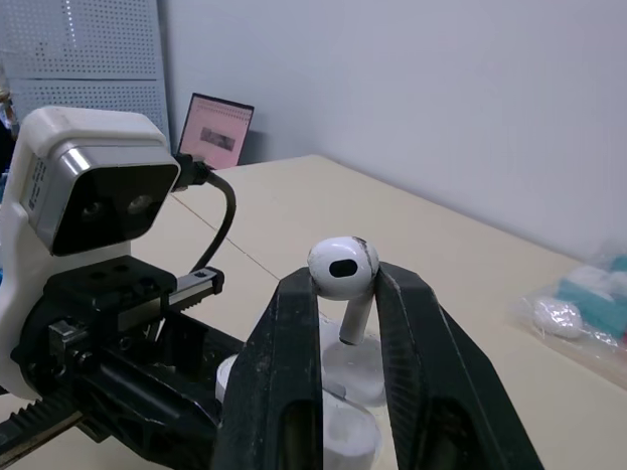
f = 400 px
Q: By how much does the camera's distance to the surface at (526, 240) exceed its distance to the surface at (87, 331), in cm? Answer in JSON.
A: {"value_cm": 49.5}
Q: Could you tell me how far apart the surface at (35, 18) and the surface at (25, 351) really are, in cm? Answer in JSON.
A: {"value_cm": 122.4}
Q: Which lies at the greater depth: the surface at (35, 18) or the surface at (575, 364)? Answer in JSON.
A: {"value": "surface at (35, 18)"}
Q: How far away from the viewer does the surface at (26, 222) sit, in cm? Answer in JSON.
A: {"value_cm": 12.7}
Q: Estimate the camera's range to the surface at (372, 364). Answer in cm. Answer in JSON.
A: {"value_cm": 10.8}
